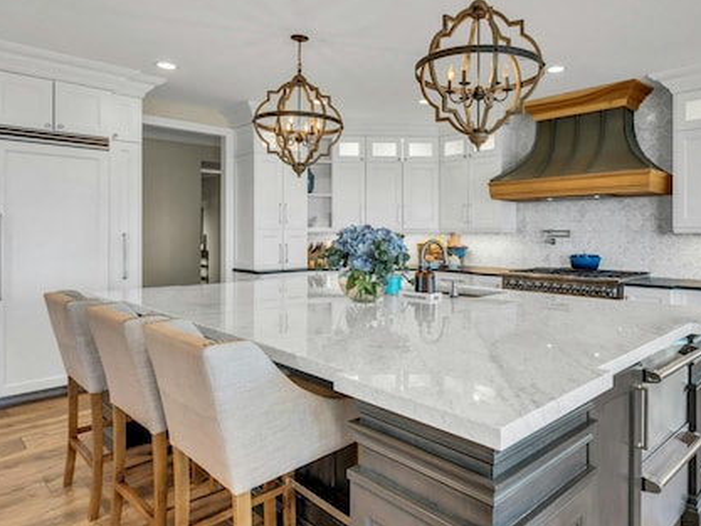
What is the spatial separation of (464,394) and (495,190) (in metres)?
4.23

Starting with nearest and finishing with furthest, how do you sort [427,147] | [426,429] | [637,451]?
[426,429], [637,451], [427,147]

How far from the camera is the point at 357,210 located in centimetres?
598

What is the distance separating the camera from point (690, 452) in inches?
70.0

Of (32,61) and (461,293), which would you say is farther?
(32,61)

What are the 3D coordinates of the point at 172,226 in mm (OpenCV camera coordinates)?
(-2415, -530, 7542)

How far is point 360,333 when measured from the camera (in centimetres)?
178

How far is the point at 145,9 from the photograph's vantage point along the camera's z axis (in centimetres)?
319

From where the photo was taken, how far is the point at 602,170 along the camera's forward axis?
4067 mm

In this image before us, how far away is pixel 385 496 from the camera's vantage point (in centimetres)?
126

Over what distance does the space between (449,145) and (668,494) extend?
14.6ft

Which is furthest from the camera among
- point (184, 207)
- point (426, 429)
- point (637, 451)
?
point (184, 207)

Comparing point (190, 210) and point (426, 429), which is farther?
point (190, 210)

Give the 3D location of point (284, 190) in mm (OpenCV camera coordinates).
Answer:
(-683, -798, 5729)

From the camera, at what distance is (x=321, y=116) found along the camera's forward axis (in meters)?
3.13

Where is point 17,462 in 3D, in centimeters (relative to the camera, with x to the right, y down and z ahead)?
(-180, 110, 319)

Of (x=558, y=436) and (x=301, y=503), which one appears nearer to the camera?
(x=558, y=436)

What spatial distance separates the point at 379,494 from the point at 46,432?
313 centimetres

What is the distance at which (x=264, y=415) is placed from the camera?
4.89ft

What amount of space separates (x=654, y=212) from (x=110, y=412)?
4.38 m

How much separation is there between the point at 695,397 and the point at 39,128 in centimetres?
464

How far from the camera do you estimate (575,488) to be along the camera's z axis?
1219mm

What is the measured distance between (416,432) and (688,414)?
150 cm
